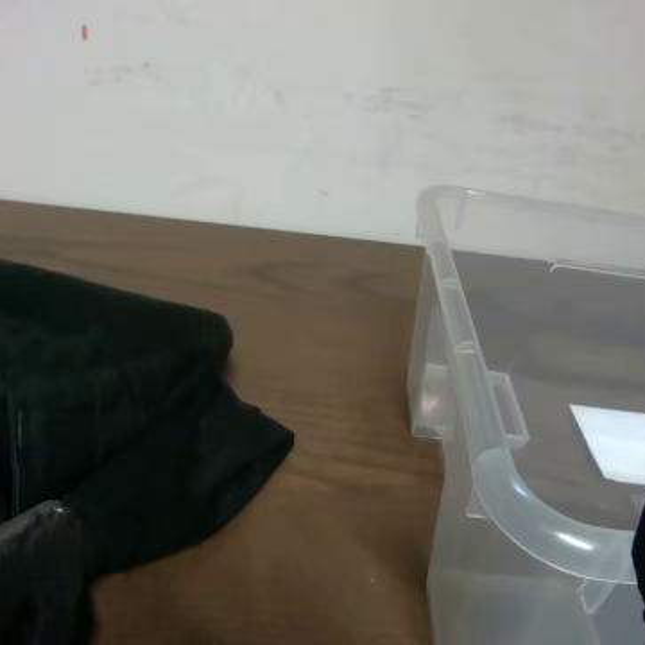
Relative to the TCP, is the black garment seen at 22,384 off to the right?
No
remaining TCP advance to the black garment seen at 22,384? Measure in inches.
5.3 inches
